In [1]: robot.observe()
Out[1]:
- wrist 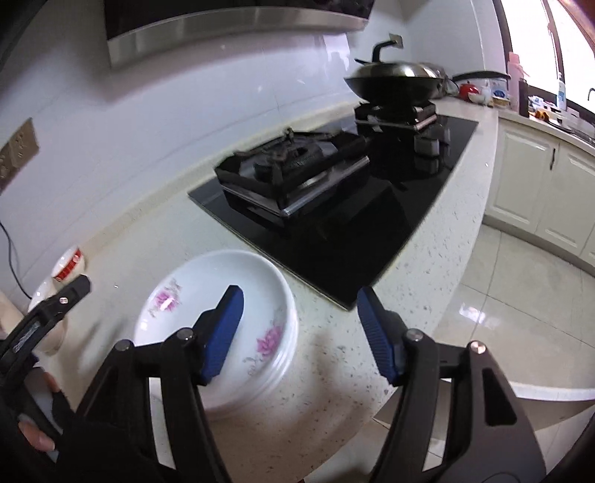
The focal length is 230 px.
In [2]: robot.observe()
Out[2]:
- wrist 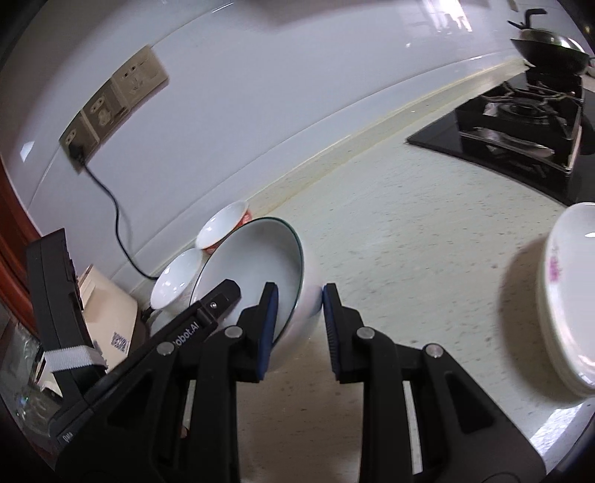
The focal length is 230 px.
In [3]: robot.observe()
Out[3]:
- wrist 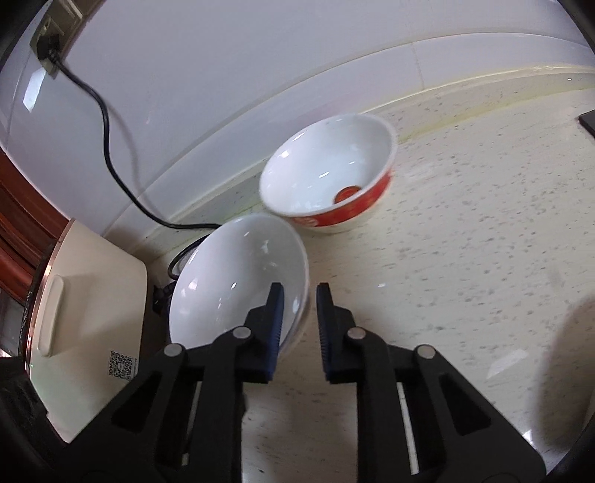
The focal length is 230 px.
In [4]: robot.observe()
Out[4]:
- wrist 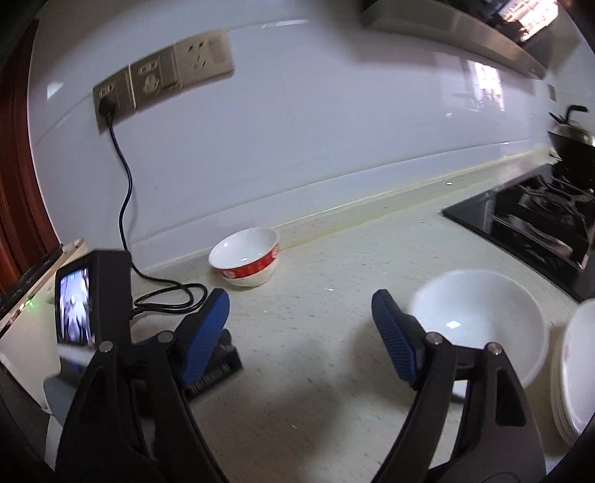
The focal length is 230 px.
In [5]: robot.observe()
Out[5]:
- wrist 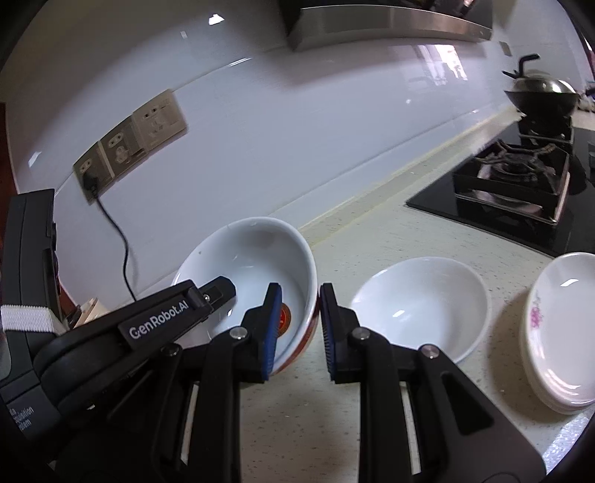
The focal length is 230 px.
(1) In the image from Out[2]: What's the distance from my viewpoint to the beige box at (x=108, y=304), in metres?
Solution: The beige box at (x=108, y=304) sits about 0.257 meters away.
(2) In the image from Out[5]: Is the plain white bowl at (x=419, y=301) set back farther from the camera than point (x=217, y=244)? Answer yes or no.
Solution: Yes
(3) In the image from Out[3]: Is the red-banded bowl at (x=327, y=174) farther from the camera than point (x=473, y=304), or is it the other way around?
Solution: That would be the red-banded bowl at (x=327, y=174).
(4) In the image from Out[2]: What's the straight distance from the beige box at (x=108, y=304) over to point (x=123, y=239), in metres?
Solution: Roughly 0.155 meters in a straight line.
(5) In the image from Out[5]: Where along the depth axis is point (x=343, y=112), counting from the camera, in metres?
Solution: 0.406 meters, roughly.
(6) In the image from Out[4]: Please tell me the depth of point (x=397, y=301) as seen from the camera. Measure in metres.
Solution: Depth: 0.231 meters.
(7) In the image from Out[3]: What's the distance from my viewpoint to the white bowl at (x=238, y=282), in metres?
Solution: Roughly 0.161 meters from the viewpoint.
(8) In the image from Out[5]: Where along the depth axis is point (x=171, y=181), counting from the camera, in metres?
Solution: Around 0.352 meters.
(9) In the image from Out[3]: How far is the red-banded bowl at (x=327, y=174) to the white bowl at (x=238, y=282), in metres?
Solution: approx 0.103 meters
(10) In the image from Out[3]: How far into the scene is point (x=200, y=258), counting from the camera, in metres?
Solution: I'd say 0.155 meters.
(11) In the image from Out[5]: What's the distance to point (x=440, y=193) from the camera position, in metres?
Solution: Estimated at 0.376 meters.
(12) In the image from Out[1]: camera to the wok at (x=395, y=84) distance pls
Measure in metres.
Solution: The camera is 0.455 meters from the wok at (x=395, y=84).
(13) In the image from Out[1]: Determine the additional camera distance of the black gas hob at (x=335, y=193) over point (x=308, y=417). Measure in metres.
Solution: I'd say 0.205 meters.
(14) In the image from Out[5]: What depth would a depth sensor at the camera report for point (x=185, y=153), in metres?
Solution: About 0.347 meters from the camera.
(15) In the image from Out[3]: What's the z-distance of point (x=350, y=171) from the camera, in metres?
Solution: The camera is 0.166 meters from point (x=350, y=171).
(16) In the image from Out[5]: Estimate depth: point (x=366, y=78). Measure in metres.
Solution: I'd estimate 0.397 meters.
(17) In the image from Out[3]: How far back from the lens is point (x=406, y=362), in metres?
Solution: Maybe 0.064 meters.
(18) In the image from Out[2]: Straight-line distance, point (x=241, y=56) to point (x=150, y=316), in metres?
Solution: Approximately 0.501 meters.
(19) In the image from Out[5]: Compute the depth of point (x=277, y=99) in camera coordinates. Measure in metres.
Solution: About 0.365 meters.
